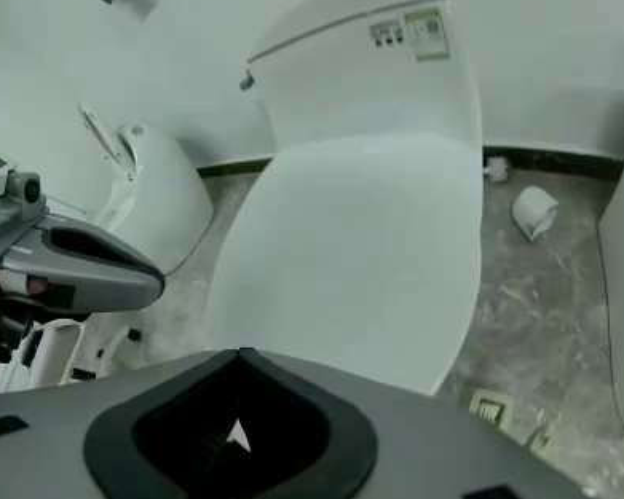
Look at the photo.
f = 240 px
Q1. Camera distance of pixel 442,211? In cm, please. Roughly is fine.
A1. 31 centimeters

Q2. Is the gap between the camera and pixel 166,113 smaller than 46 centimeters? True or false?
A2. false

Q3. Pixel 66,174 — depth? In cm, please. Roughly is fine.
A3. 95 centimeters

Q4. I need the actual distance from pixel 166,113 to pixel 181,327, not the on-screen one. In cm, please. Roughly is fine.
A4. 104 centimeters

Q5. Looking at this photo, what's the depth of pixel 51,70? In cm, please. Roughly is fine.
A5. 66 centimeters

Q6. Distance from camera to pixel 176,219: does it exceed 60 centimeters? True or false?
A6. true

